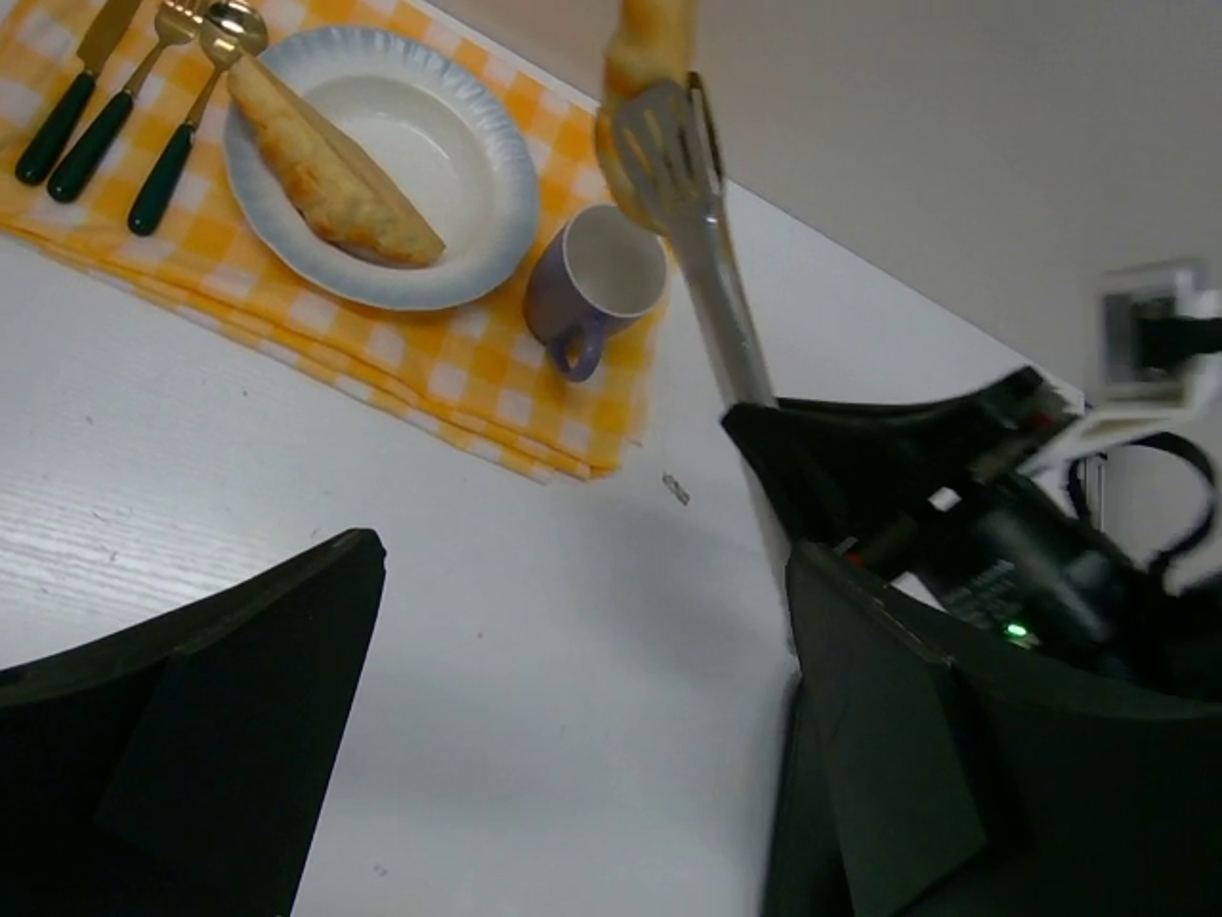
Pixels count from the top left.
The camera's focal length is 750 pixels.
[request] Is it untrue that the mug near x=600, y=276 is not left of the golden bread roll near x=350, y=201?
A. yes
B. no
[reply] B
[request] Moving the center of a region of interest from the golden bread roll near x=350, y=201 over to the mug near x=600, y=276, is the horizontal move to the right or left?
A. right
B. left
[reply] A
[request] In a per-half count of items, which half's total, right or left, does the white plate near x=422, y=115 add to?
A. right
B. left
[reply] B
